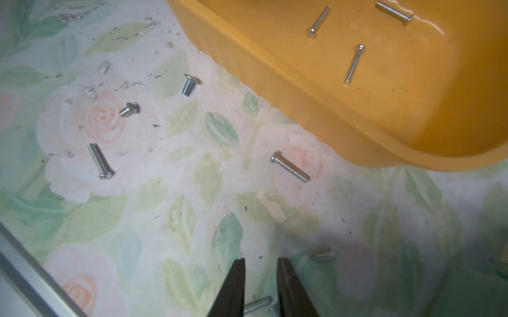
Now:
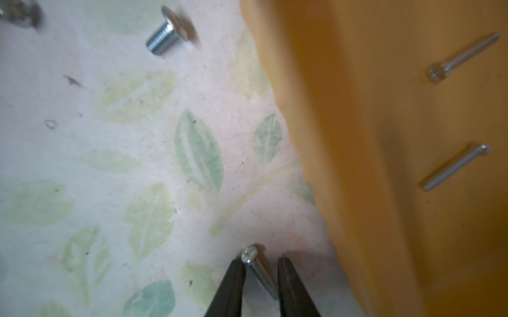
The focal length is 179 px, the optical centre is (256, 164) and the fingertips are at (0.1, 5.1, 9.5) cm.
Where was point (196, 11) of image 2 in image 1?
[197, 72]
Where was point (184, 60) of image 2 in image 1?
[198, 92]
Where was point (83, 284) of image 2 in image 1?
[183, 237]
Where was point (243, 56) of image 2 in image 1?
[223, 77]
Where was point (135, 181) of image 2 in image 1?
[194, 158]
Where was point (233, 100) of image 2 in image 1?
[226, 96]
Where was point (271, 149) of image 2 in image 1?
[255, 108]
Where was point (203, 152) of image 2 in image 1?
[222, 126]
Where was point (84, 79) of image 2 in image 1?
[160, 122]
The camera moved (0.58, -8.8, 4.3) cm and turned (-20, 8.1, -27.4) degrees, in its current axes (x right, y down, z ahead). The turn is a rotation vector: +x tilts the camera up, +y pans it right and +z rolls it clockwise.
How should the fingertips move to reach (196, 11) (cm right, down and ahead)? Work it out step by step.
Same point in image 1: (197, 72)
Lens distortion: small, but non-square pixels can throw off triangulation
Depth ≈ 7.6 cm
Right of the camera ≈ -2.5 cm
Down from the camera ≈ -6.1 cm
Offset = (right, down, depth) − fingertips = (-2.5, -6.1, 7.6) − (0.1, 5.1, 9.5) = (-2.6, -11.2, -1.9) cm
Between the fingers? no
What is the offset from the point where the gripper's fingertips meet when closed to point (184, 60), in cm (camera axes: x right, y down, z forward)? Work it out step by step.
Same point in image 1: (198, 92)
Lens distortion: small
With the camera's turn undone = (198, 92) rotated by (20, -8.1, 27.4) degrees = (221, -36)
Parallax in y = -36 − 60 = -96 px
Pixels from centre = -36 − 164 = -200 px
Depth = (focal length × move down − pixels from centre × move ahead) ÷ parallax = (179 × (-8.8) − (-200) × 4.3) ÷ (-96) = (-1575.2 − (-860)) ÷ (-96) = -715.2 ÷ (-96) = 7.5 cm
Right of the camera ≈ -3.0 cm
Down from the camera ≈ -4.1 cm
Offset = (right, down, depth) − fingertips = (-3.0, -4.1, 7.5) − (0.1, 5.1, 9.5) = (-3.1, -9.2, -2.0) cm
Between the fingers? no
